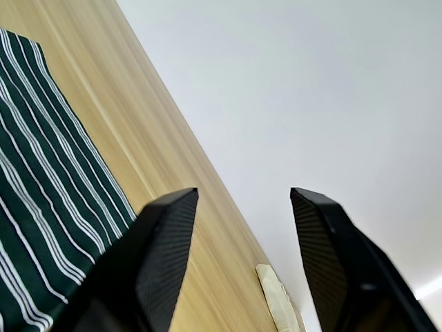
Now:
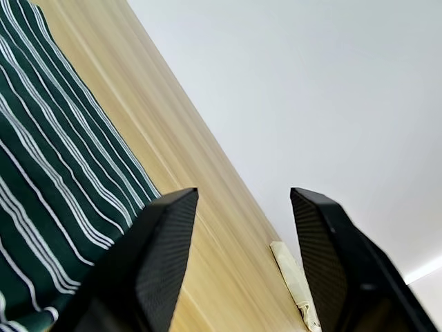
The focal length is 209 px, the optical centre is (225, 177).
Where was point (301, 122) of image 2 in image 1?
[288, 150]
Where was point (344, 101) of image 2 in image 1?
[329, 133]
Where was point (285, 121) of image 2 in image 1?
[273, 148]
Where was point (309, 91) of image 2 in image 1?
[296, 122]
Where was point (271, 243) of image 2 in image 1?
[256, 266]
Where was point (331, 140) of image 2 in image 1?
[316, 168]
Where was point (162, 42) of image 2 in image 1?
[160, 70]
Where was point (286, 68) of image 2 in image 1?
[275, 100]
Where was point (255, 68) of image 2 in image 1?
[246, 98]
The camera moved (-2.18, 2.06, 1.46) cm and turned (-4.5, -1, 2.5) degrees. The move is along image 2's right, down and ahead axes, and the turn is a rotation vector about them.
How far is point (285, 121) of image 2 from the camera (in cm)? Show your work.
Same point in image 1: (273, 148)
Lens distortion: small
With the camera's turn undone = (273, 148) rotated by (4.5, 1, -2.5) degrees = (276, 129)
Shift in x = 276 − 285 = -9 px, too small to triangulate
Depth ≈ 61.3 cm
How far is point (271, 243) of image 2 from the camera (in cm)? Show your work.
Same point in image 1: (256, 266)
Lens distortion: small
With the camera's turn undone = (256, 266) rotated by (4.5, 1, -2.5) degrees = (262, 246)
Shift in x = 262 − 271 = -9 px, too small to triangulate
Depth ≈ 59.7 cm
